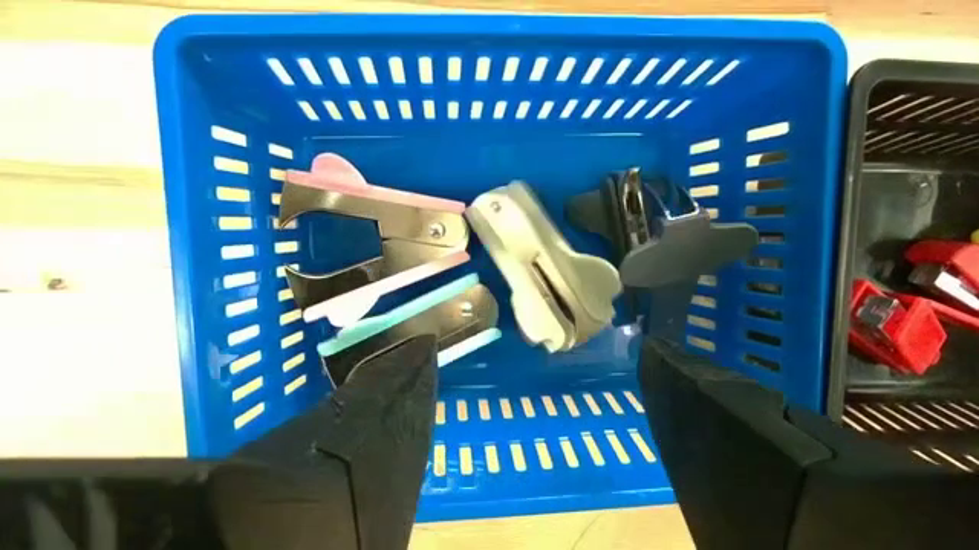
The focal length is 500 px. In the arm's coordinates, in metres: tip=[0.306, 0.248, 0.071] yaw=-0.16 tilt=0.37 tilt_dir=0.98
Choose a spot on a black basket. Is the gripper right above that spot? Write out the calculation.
Black basket: at (912, 147)
Spot straight below the gripper: (502, 340)
Error right in the picture ≈ 0.142 m
Error up in the picture ≈ 0.063 m
Picture right, in the arm's axes = (cos(yaw), sin(yaw)) = (cos(-0.16), sin(-0.16)) = (0.987, -0.159)
Picture up, in the arm's axes = (-sin(yaw), cos(yaw)) = (0.159, 0.987)
Move = error right * picture right + error up * picture up = 0.142 * (0.987, -0.159) + 0.063 * (0.159, 0.987) = (0.150, 0.040) m
Goal = tip + move = (0.306, 0.248) + (0.150, 0.040) = (0.456, 0.288) m
Distance to move = sqrt(0.150^2 + 0.040^2) = 0.155 m
Lined up (within 0.02 m)? 0.155 >= 0.02, so no
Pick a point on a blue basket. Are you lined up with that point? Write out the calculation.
Blue basket: at (464, 101)
Spot straight below the gripper: (502, 340)
Error right in the picture ≈ -0.013 m
Error up in the picture ≈ 0.070 m
Picture right, in the arm's axes = (cos(yaw), sin(yaw)) = (cos(-0.16), sin(-0.16)) = (0.987, -0.159)
Picture up, in the arm's axes = (-sin(yaw), cos(yaw)) = (0.159, 0.987)
Move = error right * picture right + error up * picture up = -0.013 * (0.987, -0.159) + 0.070 * (0.159, 0.987) = (-0.002, 0.071) m
Goal = tip + move = (0.306, 0.248) + (-0.002, 0.071) = (0.304, 0.319) m
Distance to move = sqrt((-0.002)^2 + 0.071^2) = 0.071 m
Lined up (within 0.02 m)? 0.071 >= 0.02, so no
